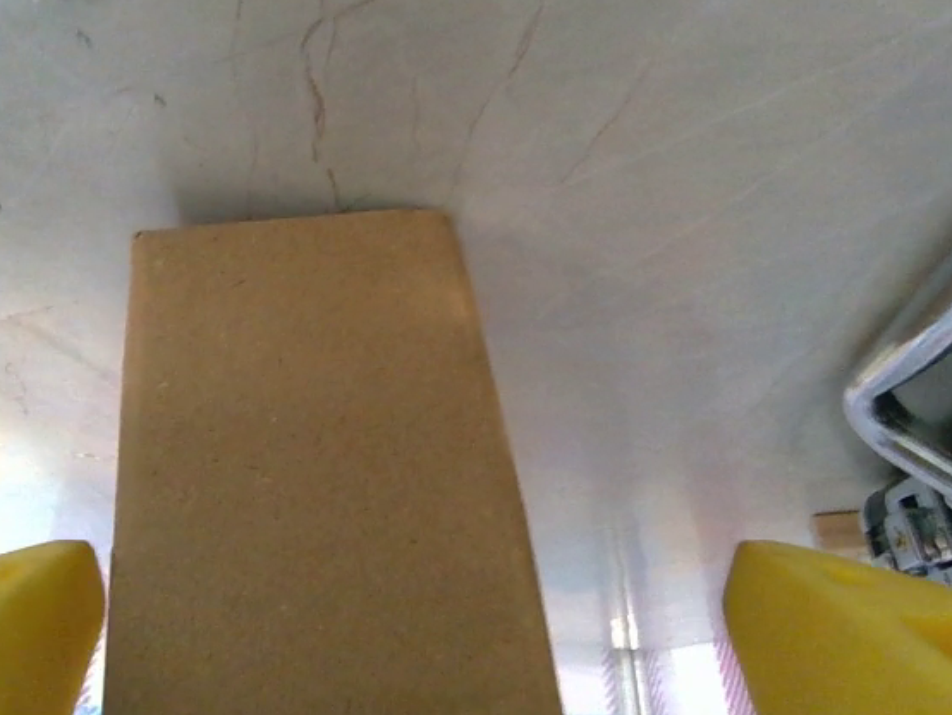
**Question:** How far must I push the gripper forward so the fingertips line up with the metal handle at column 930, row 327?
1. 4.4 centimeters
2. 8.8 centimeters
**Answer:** 1.

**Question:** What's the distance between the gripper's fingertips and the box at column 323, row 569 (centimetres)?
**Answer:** 1.8 centimeters.

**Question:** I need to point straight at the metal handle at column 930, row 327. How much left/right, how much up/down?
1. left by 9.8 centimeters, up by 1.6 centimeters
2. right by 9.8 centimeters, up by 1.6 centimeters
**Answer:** 2.

